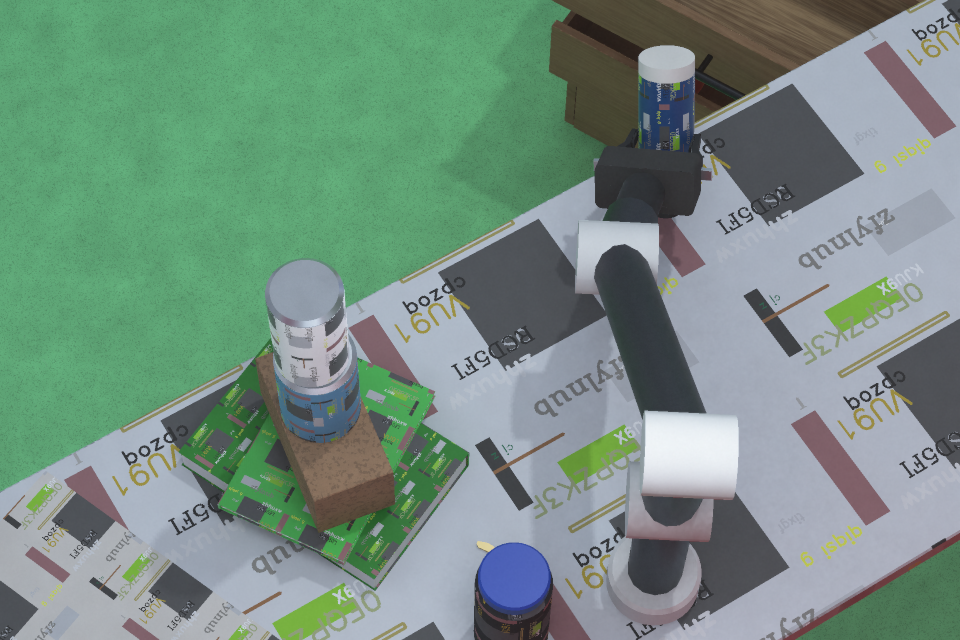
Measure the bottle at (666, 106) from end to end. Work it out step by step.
Physical size: about 10.2 cm
Opposite edges: (666, 45), (666, 150)
Size in pixels = 150 - 45 = 105 px
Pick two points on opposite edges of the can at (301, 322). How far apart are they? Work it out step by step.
Physical size: about 6.4 cm
Opposite edges: (270, 328), (346, 316)
Size in pixels = sqrt((346 - 270)^2 + (328 - 316)^2) = 77 px
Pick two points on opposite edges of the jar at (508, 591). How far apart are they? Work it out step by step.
Physical size: about 6.7 cm
Opposite edges: (475, 591), (552, 591)
Size in pixels = 552 - 475 = 77 px
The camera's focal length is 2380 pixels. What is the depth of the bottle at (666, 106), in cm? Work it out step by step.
Distance = focal length * physical size / size in pixels = 2380 * 10.2 / 105 = 231.2 cm
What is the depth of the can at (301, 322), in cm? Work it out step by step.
Distance = focal length * physical size / size in pixels = 2380 * 6.4 / 77 = 197.8 cm
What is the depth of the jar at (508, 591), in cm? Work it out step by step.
Distance = focal length * physical size / size in pixels = 2380 * 6.7 / 77 = 207.1 cm
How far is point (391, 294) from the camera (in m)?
2.376
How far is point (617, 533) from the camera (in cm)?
226.0
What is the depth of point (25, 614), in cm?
221.7
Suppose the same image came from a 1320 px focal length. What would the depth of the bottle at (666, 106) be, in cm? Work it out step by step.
Distance = focal length * physical size / size in pixels = 1320 * 10.2 / 105 = 128.2 cm
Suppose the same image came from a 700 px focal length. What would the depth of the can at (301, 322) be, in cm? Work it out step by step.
Distance = focal length * physical size / size in pixels = 700 * 6.4 / 77 = 58.2 cm
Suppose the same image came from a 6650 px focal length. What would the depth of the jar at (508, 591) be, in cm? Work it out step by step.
Distance = focal length * physical size / size in pixels = 6650 * 6.7 / 77 = 578.6 cm
